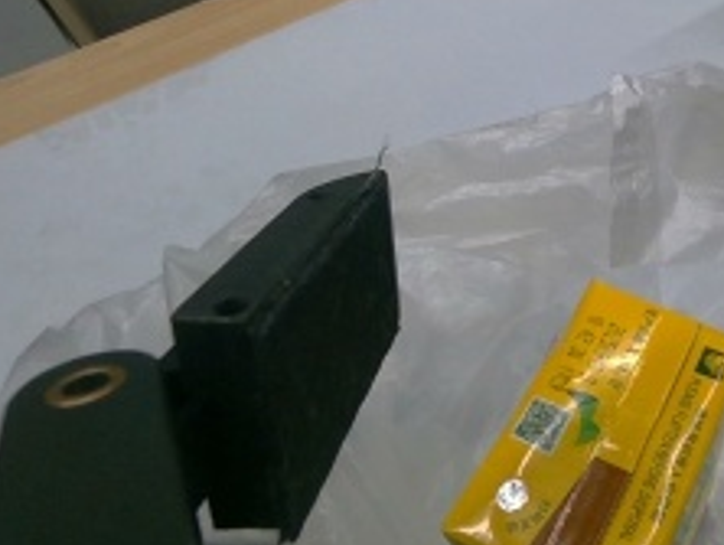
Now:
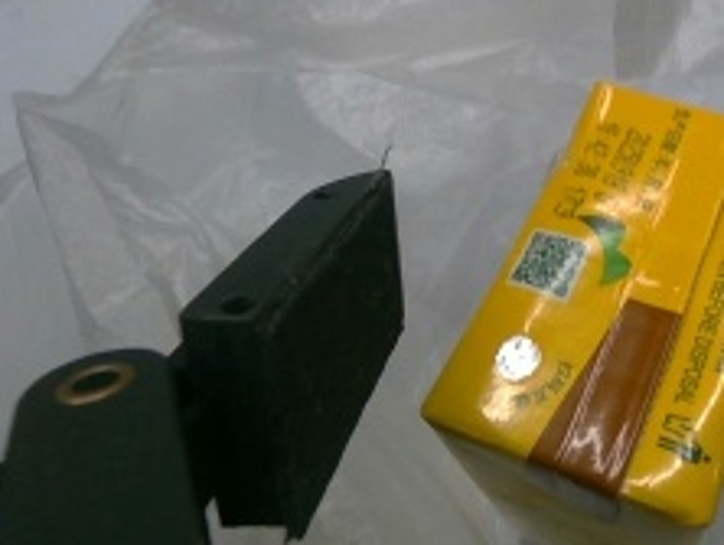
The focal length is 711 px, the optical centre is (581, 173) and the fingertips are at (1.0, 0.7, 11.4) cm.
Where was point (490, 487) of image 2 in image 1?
out of view
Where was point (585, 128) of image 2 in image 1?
[578, 318]
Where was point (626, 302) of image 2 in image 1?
[593, 460]
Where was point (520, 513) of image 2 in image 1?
out of view
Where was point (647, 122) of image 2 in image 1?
[624, 317]
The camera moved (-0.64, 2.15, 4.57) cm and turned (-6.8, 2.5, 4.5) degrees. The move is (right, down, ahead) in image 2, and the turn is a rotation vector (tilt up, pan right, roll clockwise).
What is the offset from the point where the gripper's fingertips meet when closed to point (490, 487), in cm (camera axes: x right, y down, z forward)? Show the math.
In image 1: out of view, so can't triangulate
Depth ≈ 12.0 cm
Right of the camera = (x - centre x) × depth / focal length = (490 - 581) × 12.0 / 711 = -1.5 cm
Down from the camera = (y - centre y) × depth / focal length = (487 - 173) × 12.0 / 711 = 5.3 cm
Offset = (right, down, depth) - fingertips = (-1.5, 5.3, 12.0) - (1.0, 0.7, 11.4) = (-2.5, 4.6, 0.6) cm
Would closing now pinch that exact spot? no
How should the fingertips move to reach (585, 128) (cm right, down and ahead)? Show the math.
In image 1: (578, 318)
Lens distortion: small
With the camera's turn undone = (578, 318) rotated by (6.8, -2.5, -4.5) degrees = (555, 233)
Shift in y = 233 - 128 = 105 px
Pixels from centre = 233 - 173 = 60 px
Depth = (focal length × move down - pixels from centre × move ahead) / shift = (711 × 2.15 - 60 × 4.57) / 105 = (1528.65 - 274.2) / 105 = 1254.45 / 105 = 11.9 cm
Right of the camera = (x - centre x) × depth / focal length = (585 - 581) × 11.9 / 711 = 0.1 cm
Down from the camera = (y - centre y) × depth / focal length = (128 - 173) × 11.9 / 711 = -0.8 cm
Offset = (right, down, depth) - fingertips = (0.1, -0.8, 11.9) - (1.0, 0.7, 11.4) = (-0.9, -1.5, 0.5) cm
Would closing now pinch that exact spot? maybe
